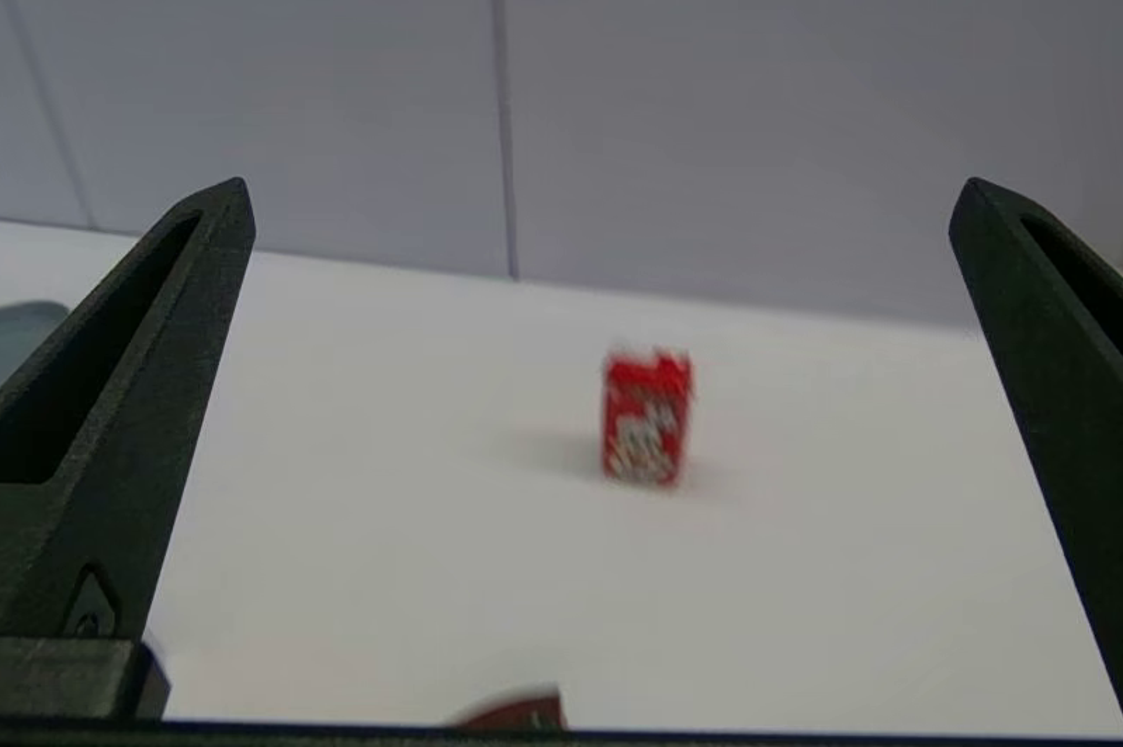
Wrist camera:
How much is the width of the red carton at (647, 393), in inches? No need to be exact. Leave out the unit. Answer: 2
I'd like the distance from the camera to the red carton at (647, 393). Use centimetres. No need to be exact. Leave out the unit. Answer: 55
